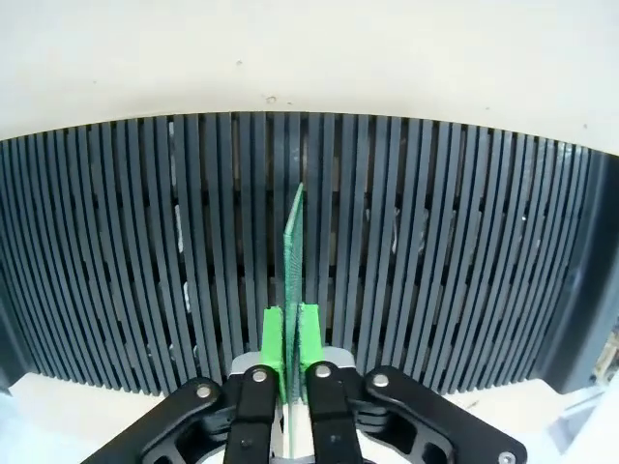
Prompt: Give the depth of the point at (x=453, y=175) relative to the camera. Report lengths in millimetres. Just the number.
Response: 165

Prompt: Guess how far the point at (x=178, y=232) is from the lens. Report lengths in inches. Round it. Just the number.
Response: 7

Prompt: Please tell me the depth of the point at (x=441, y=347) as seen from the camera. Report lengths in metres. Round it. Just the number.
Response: 0.20

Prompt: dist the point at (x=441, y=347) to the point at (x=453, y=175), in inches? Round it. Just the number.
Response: 4

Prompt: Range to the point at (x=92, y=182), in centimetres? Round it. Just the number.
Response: 16

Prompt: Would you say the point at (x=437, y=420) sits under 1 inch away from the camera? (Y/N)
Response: N

